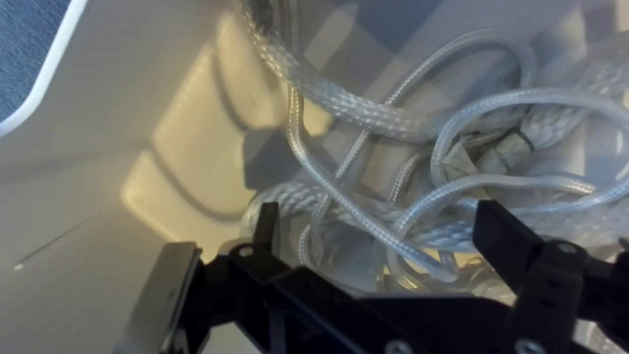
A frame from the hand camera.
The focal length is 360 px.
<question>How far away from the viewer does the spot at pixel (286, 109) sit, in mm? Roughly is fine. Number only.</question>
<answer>201</answer>
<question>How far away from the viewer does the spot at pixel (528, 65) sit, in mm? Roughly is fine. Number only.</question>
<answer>168</answer>
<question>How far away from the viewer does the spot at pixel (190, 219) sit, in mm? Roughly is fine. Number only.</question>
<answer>241</answer>
